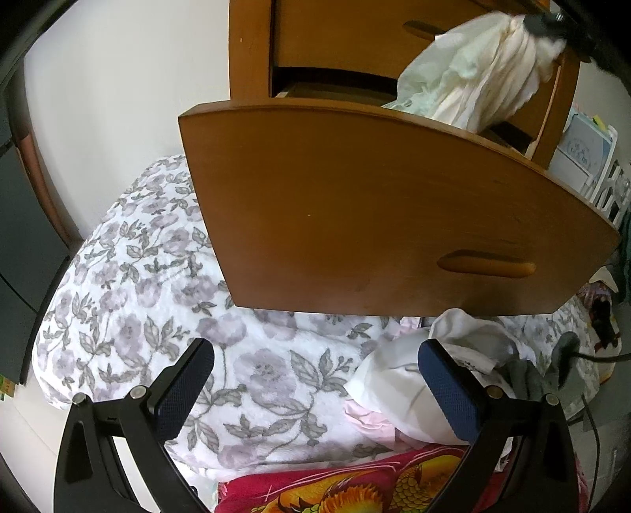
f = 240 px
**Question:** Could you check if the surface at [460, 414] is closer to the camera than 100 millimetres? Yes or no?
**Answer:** yes

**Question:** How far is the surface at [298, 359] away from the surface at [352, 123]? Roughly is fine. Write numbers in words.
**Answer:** two hundred fifty-eight millimetres

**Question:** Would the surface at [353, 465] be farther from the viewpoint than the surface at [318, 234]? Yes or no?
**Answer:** yes

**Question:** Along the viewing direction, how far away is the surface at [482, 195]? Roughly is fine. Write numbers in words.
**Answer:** ninety-four millimetres

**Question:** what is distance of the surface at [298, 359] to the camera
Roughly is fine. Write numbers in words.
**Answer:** two hundred seventy-six millimetres

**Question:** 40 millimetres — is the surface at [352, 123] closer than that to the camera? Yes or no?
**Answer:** no

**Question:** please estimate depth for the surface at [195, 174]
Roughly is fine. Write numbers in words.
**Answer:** ninety-three millimetres

